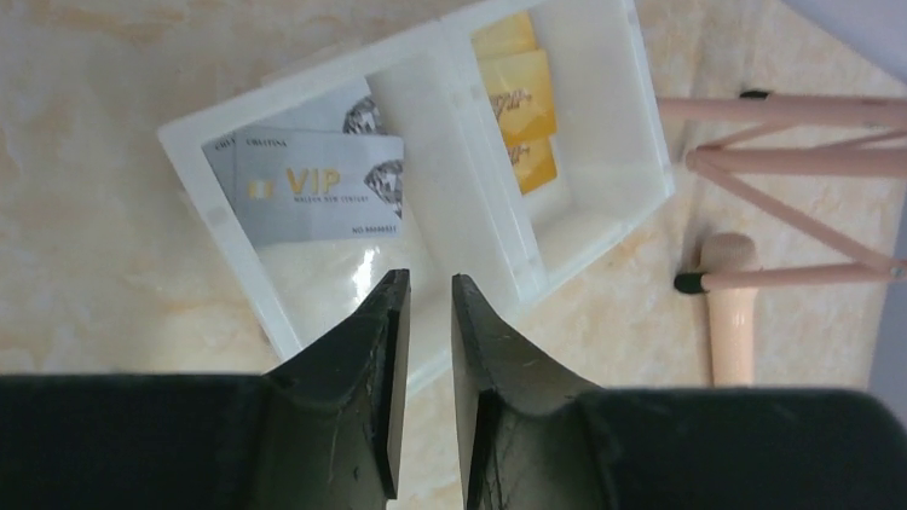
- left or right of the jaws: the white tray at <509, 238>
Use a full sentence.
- Measured against the claw, the white tray at <509, 238> lies right.
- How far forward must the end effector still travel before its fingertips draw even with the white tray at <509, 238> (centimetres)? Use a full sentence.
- The approach-axis offset between the TCP and the white tray at <509, 238> is 7.4 centimetres.
